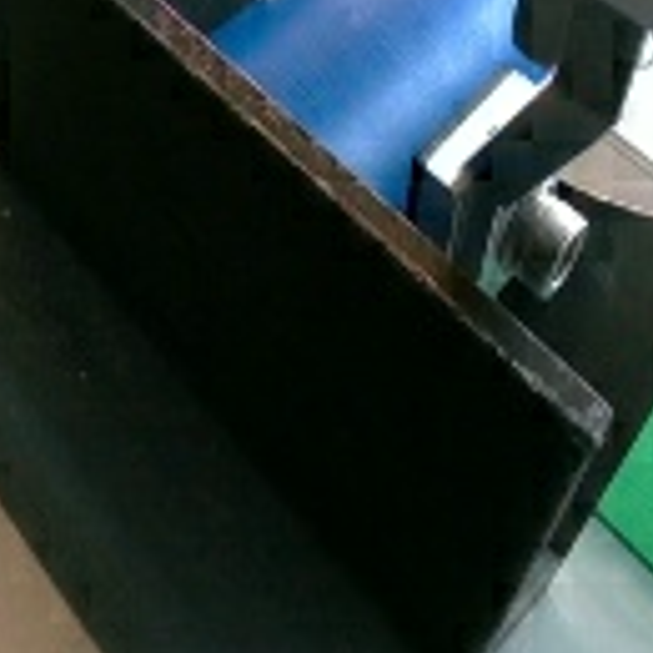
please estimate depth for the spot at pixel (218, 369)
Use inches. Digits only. 5
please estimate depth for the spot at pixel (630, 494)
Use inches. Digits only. 12
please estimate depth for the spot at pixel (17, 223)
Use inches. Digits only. 5
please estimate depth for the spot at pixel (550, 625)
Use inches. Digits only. 6
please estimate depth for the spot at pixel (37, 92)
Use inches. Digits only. 5
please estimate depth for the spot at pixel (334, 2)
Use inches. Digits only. 5
